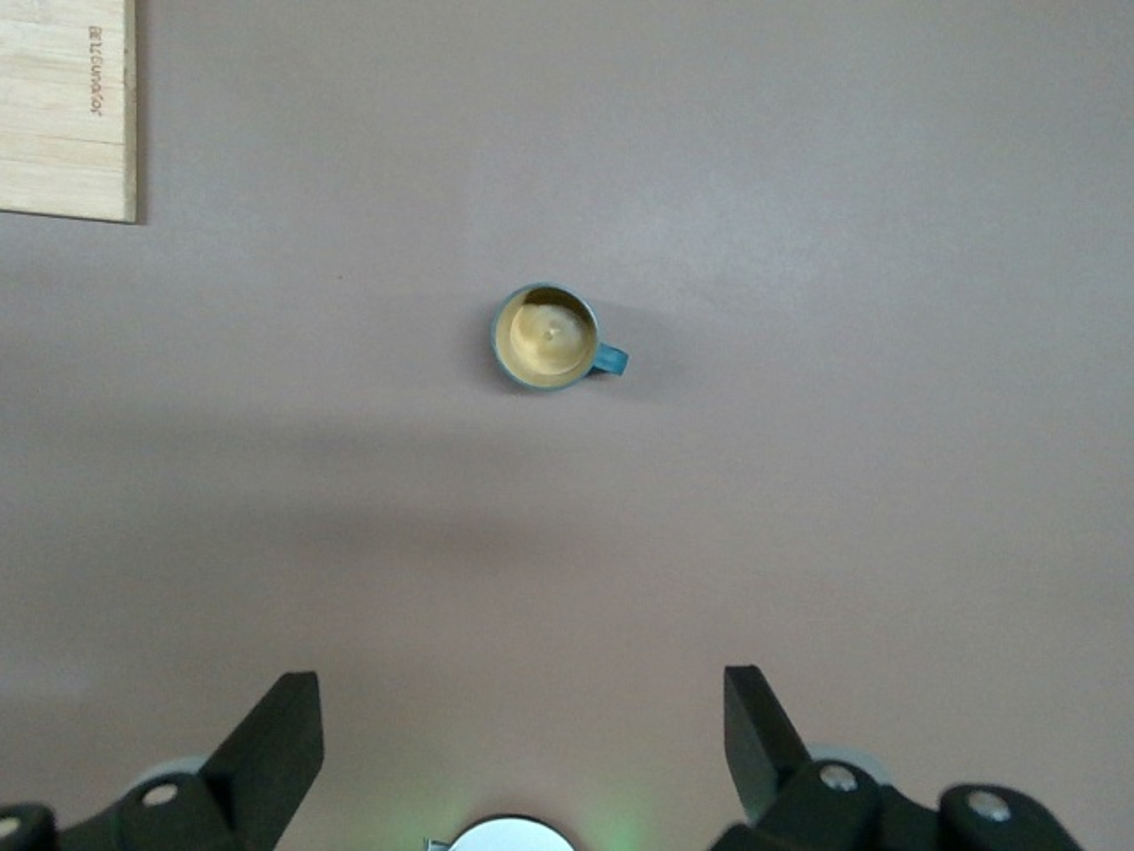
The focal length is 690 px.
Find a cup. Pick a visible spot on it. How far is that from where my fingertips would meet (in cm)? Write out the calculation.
Where the fingertips would meet: at (526, 678), depth ≈ 16.4 cm
Cup: at (550, 344), depth ≈ 61.6 cm
Ahead = object depth − fingertip depth = 61.6 − 16.4 = 45.2 cm
Right of the fingertips ≈ -0.8 cm
Down from the fingertips ≈ -13.5 cm
Total distance = √(ahead² + right² + down²) = √(45.2² + (-0.8)² + (-13.5)²) = 47.2 cm
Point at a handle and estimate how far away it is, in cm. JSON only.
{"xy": [612, 359], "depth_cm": 58.1}
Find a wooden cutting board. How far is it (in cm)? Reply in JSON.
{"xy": [68, 105], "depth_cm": 57.9}
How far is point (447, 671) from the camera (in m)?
0.671
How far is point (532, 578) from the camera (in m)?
0.653
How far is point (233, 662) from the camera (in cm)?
67.6
